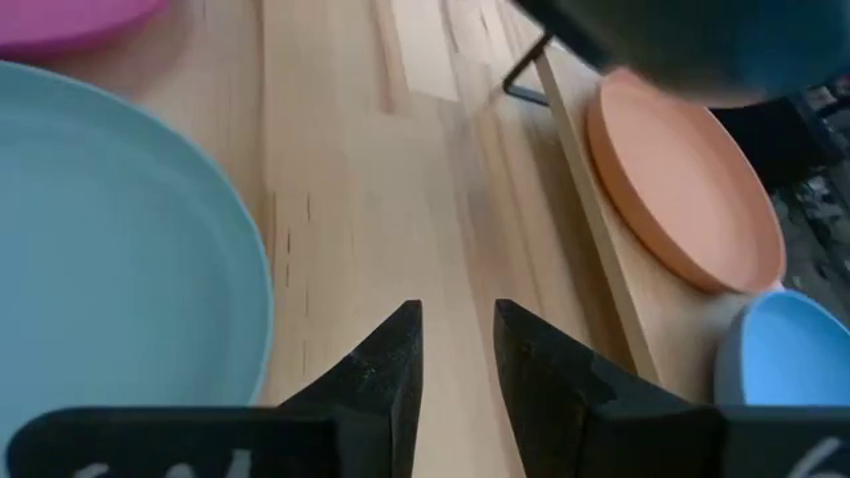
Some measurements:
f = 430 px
What is the remaining forward travel for the fingers to reach the light teal plate at x=108, y=266?
=> 53 mm
State the lateral offset of the light teal plate at x=108, y=266 with respect to the gripper tips.
=> left: 131 mm
